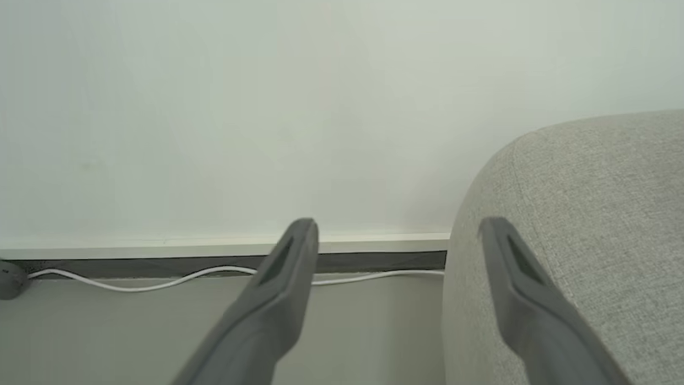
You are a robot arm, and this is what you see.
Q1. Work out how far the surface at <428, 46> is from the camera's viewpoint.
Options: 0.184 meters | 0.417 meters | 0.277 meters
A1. 0.417 meters

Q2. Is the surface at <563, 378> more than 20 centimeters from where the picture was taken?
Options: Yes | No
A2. No

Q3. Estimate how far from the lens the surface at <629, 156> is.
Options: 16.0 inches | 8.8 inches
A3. 8.8 inches

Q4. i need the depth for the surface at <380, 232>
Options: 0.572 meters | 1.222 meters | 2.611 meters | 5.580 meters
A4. 0.572 meters

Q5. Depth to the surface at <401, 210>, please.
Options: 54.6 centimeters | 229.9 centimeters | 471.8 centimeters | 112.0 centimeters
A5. 54.6 centimeters

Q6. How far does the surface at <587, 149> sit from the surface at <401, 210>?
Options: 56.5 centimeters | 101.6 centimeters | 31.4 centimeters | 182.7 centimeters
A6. 31.4 centimeters

